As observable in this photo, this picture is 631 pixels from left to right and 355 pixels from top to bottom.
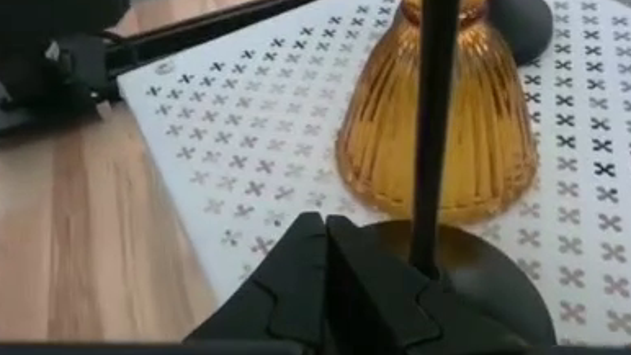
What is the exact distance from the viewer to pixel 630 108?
0.653ft

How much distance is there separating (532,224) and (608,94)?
7.3 centimetres

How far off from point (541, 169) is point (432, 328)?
5.44 inches

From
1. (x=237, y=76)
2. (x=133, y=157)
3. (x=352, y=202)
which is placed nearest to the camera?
(x=352, y=202)

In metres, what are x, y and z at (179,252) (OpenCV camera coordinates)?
(-0.090, 0.049, 0.345)

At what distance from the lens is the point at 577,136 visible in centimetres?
19.3

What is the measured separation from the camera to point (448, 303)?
0.069 metres

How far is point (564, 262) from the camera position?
0.524 feet

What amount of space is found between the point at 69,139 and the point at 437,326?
437 millimetres

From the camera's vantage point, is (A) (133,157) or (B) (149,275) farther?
(A) (133,157)

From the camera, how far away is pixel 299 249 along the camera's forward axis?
0.278 ft

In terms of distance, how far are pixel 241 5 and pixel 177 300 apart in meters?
0.317

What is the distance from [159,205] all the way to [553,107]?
10.54 inches

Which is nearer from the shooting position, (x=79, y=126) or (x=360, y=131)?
(x=360, y=131)

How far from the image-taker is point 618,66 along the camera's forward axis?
21.6 centimetres

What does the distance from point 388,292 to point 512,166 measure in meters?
0.107

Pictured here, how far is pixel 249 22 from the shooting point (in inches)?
20.08

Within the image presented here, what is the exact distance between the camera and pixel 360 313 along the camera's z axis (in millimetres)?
74

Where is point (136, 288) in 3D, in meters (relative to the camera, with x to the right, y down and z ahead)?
(-0.113, 0.070, 0.330)

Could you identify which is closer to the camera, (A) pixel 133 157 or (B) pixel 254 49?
(B) pixel 254 49

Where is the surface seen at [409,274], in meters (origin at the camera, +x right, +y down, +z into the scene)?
(0.013, 0.013, 0.077)

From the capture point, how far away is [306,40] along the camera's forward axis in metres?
0.251

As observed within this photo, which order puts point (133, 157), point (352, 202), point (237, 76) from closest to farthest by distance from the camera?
point (352, 202) → point (237, 76) → point (133, 157)
